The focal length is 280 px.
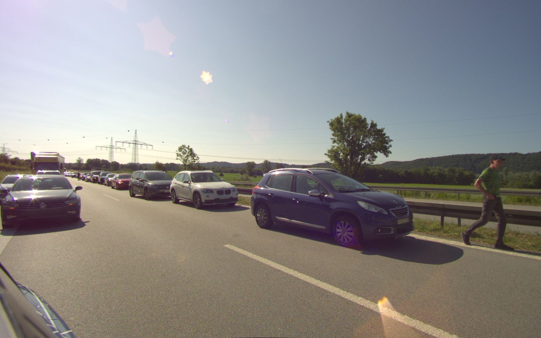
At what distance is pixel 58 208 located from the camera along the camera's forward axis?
7.80m

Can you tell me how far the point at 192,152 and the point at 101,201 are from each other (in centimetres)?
5721

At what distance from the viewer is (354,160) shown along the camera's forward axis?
2954 cm

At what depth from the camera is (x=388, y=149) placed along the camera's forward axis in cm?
2821

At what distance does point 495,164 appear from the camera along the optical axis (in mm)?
5281

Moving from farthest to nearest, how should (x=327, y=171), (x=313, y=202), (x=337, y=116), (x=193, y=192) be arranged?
(x=337, y=116) → (x=193, y=192) → (x=327, y=171) → (x=313, y=202)

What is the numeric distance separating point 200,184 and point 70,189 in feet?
14.7

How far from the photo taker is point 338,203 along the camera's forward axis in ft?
18.5

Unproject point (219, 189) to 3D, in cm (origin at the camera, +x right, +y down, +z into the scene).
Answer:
(-189, 83, 1124)

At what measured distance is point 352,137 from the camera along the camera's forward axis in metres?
30.0

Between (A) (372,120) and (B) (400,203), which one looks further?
(A) (372,120)

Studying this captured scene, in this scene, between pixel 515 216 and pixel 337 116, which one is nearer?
pixel 515 216

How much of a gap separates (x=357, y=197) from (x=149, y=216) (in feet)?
23.2

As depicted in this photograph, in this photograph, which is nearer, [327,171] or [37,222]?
[327,171]

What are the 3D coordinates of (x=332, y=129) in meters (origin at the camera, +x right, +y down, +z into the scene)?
(7.31, -4.10, 30.90)

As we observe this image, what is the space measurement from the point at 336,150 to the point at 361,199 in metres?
24.3

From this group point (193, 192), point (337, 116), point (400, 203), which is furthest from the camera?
point (337, 116)

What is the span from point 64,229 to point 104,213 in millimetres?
2981

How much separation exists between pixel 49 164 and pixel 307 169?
38551 mm

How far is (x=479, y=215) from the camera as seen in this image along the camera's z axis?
5472 mm

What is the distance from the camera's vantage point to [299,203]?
250 inches

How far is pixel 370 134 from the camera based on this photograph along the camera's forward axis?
96.7 feet

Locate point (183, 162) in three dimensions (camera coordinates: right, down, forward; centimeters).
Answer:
(-2062, -120, 6953)
